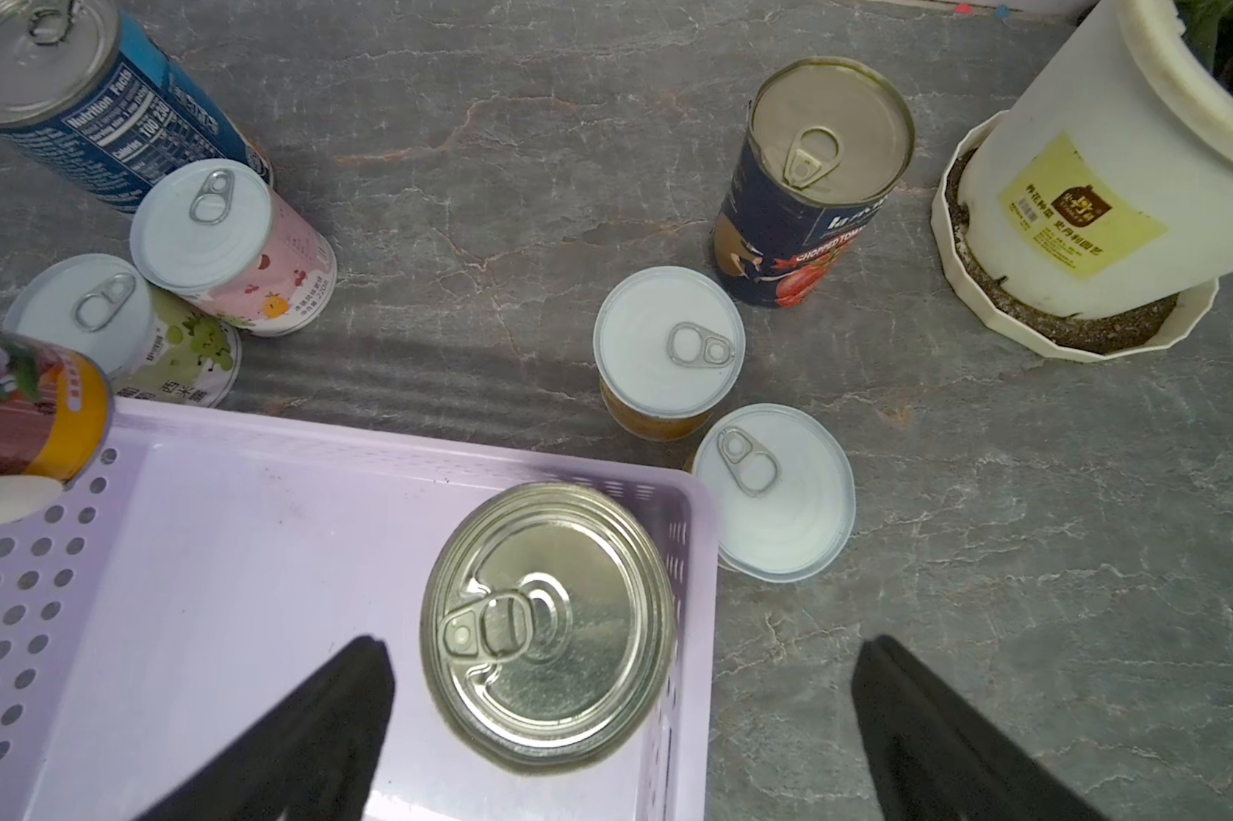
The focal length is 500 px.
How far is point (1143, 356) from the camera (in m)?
0.303
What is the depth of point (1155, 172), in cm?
21.0
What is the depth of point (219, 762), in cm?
6.4
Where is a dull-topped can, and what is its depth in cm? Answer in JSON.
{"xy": [224, 244], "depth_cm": 25.9}
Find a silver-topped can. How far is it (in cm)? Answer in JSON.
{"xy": [547, 624], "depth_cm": 16.6}
